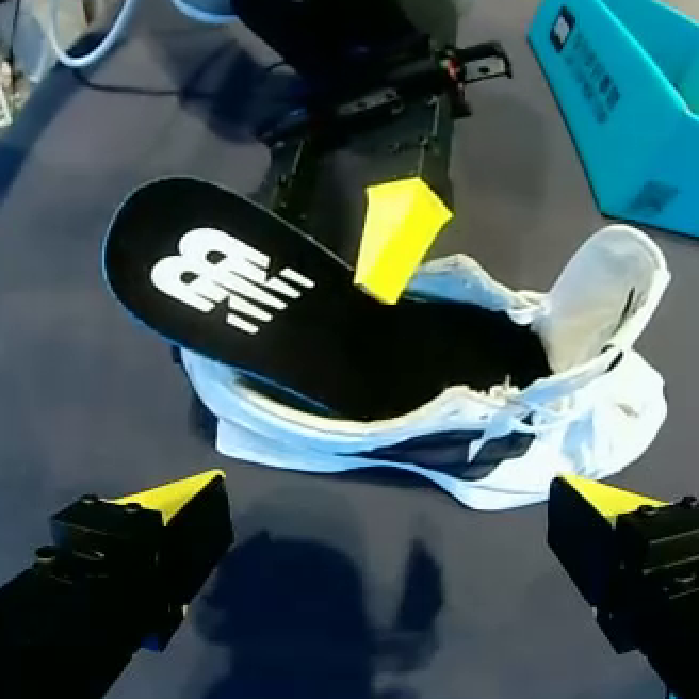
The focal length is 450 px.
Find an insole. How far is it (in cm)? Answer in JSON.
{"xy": [214, 271], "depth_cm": 12.8}
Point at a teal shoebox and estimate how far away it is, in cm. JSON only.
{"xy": [687, 145], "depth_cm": 29.9}
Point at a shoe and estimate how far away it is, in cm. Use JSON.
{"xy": [493, 444], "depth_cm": 21.2}
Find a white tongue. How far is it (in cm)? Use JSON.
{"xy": [602, 303], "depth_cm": 16.9}
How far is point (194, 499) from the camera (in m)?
0.083
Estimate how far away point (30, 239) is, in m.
0.279
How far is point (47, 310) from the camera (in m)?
0.258
